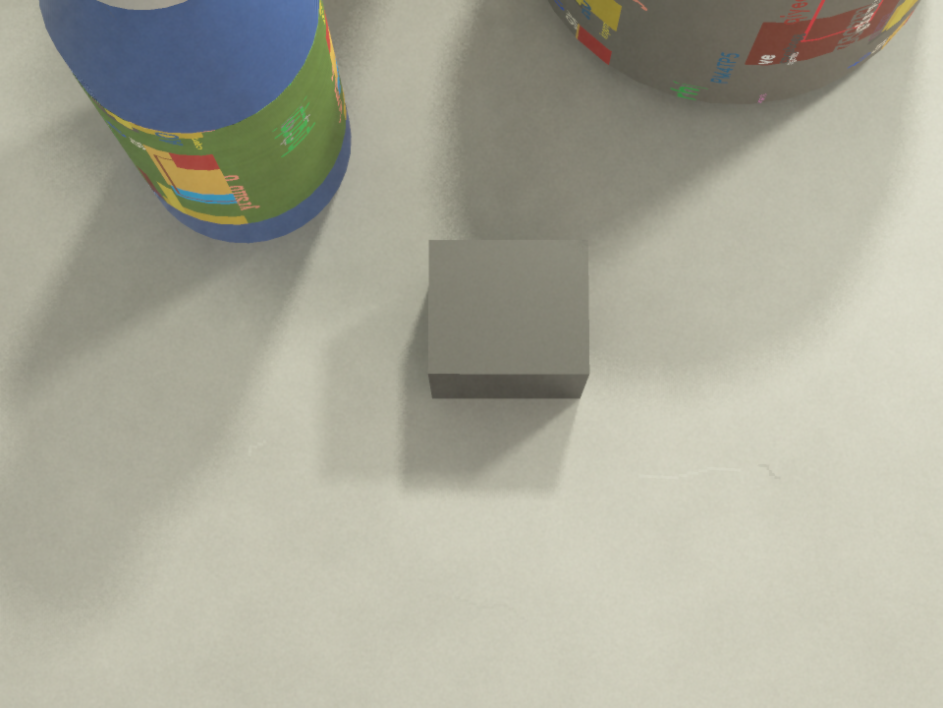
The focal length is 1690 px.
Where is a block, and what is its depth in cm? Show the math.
Location: (508, 319)
Opposite edges: (428, 319), (588, 319)
Apparent size = 588 − 428 = 160 px
Real size ≈ 2.9 cm
Distance from the camera = focal length × real size ÷ apparent size = 1690 × 2.9 ÷ 160 = 30.6 cm
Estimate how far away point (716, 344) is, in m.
0.339
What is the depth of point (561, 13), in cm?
34.2
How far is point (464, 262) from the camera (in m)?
0.313
